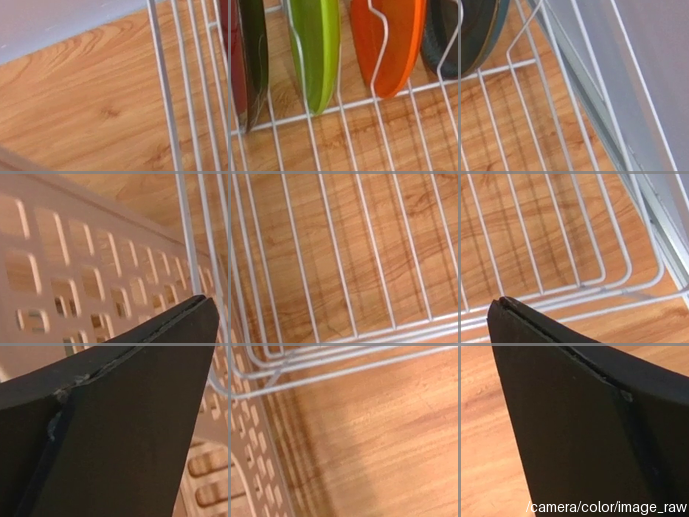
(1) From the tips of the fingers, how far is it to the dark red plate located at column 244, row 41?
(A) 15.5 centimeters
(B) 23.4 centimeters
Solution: (B)
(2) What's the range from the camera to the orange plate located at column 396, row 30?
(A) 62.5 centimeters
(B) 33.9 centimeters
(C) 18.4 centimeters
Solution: (B)
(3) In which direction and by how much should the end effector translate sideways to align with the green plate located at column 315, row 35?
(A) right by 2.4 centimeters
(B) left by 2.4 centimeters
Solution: (B)
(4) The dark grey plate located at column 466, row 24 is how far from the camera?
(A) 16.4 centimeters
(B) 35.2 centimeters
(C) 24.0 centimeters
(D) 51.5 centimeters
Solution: (B)
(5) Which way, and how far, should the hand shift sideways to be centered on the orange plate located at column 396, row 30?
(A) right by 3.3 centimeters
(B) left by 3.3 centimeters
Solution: (A)
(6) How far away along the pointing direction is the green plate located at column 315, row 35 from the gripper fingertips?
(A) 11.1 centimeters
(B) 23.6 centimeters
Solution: (B)
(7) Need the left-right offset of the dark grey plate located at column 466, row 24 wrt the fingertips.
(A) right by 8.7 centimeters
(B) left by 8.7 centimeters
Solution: (A)
